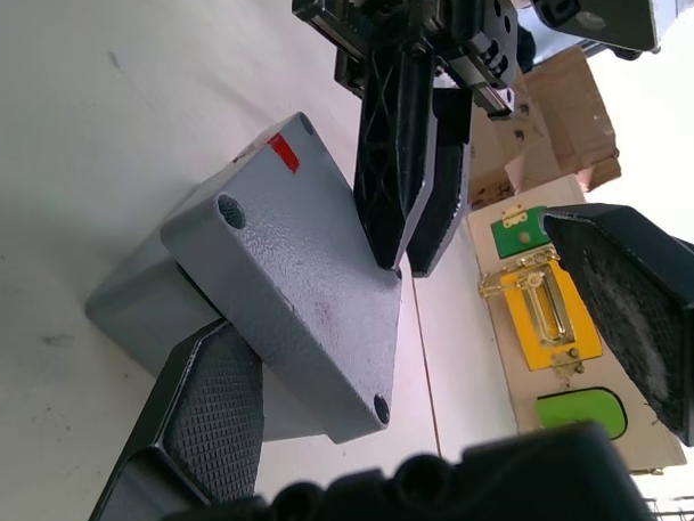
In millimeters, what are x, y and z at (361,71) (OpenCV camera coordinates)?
(6, -70, 164)

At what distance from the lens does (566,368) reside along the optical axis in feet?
1.627

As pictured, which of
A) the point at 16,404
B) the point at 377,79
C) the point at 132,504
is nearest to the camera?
the point at 132,504

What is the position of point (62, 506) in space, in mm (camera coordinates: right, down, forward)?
(-71, 61, 109)

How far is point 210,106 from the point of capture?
19.0 centimetres

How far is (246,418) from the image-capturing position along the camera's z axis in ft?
0.273

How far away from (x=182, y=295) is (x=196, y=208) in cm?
2.8

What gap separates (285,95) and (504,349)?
0.400m

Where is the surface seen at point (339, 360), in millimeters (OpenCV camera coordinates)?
(-2, 22, 97)

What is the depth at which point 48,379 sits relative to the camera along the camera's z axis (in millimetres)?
109

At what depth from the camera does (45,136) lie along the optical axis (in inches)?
4.60

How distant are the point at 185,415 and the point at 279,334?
0.028 m

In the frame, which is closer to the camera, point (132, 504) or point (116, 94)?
point (132, 504)

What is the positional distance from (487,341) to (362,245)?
1.359 feet

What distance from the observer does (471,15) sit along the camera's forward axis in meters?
0.134

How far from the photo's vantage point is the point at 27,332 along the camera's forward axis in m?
0.106

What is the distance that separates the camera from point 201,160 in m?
0.179

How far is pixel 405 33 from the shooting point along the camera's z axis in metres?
0.138

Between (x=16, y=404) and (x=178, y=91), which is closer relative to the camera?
(x=16, y=404)

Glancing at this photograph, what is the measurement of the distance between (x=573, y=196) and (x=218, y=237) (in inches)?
24.60

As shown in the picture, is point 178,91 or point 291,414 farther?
point 178,91

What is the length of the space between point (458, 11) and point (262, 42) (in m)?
0.139

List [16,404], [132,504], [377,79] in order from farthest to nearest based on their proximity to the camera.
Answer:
[377,79], [16,404], [132,504]
